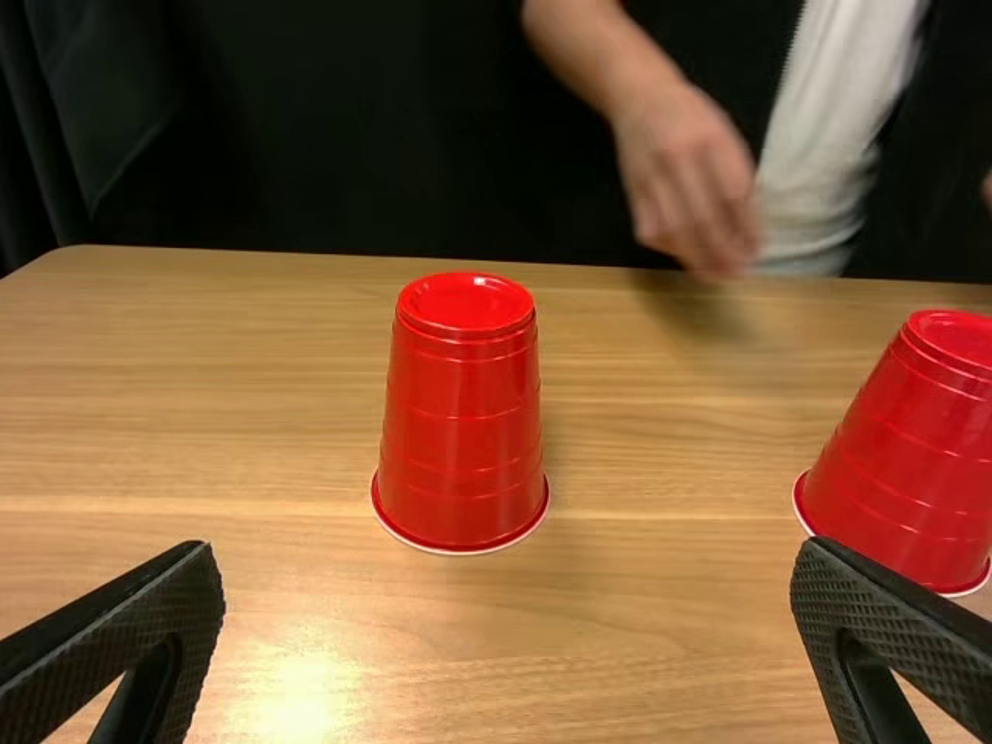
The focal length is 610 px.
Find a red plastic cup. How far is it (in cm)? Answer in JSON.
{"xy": [459, 487], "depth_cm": 27.6}
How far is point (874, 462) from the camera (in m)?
0.286
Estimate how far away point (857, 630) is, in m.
0.066
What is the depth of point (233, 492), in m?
0.316
